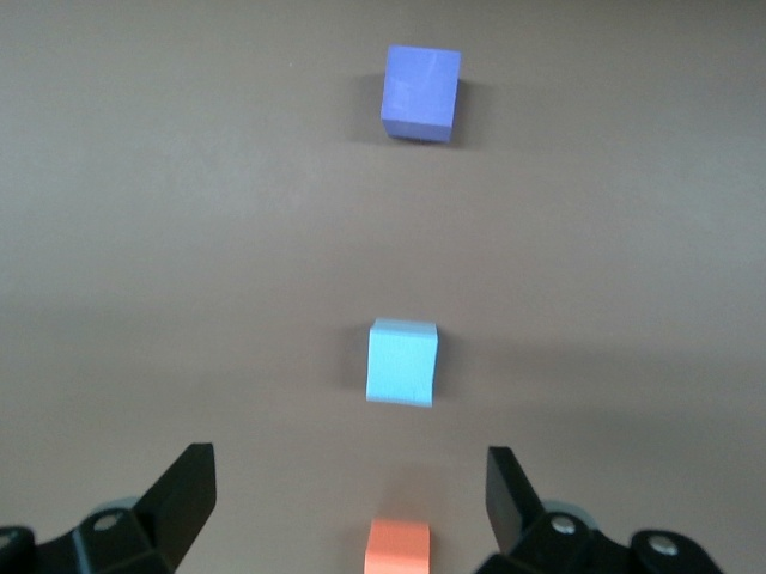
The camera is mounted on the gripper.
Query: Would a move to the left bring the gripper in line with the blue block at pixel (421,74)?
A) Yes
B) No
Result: B
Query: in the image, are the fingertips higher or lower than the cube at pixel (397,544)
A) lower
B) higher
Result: B
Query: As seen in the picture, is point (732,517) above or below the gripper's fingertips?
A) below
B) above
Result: A
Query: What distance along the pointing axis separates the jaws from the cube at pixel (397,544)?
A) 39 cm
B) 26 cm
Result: B
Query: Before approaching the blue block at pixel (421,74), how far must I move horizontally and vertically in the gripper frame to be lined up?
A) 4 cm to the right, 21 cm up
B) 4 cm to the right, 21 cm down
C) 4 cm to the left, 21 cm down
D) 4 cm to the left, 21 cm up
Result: A
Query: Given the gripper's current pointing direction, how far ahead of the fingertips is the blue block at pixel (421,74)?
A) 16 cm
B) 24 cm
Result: B
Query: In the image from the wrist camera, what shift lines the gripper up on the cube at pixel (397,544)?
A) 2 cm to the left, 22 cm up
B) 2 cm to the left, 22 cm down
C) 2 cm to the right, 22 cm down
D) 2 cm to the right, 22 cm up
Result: C
